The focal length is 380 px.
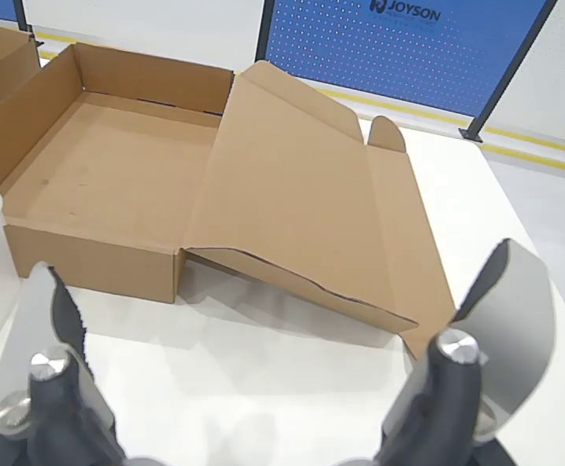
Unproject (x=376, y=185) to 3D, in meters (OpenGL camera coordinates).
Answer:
(0.118, 0.059, -0.482)

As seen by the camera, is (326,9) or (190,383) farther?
(326,9)

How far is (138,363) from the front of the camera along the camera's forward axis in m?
0.270

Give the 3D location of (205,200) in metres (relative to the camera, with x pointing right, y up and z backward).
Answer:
(-0.062, 0.026, -0.310)

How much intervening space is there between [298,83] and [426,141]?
220 millimetres

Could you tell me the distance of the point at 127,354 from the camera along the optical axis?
0.893ft

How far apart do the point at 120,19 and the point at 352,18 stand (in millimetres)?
1365

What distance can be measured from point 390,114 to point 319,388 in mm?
2401

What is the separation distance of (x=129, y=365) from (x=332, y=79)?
2420 mm

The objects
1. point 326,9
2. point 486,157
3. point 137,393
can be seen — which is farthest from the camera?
point 486,157

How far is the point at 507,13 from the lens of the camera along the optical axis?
2051 mm

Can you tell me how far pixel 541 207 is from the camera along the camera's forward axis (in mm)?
2014

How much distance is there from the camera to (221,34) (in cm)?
225.9

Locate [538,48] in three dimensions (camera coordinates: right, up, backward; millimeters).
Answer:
(1425, 1025, -2144)

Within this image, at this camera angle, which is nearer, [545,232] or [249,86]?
[249,86]

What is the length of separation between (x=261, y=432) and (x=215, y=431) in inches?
1.27

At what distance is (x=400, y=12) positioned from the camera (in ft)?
6.900

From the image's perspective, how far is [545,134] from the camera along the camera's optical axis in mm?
2492

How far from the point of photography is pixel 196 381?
0.271 meters

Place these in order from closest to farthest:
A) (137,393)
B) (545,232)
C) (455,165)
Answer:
(137,393) → (455,165) → (545,232)

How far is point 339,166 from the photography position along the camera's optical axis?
461 mm

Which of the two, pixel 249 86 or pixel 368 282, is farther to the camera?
pixel 249 86

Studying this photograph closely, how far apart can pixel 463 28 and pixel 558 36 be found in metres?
0.512
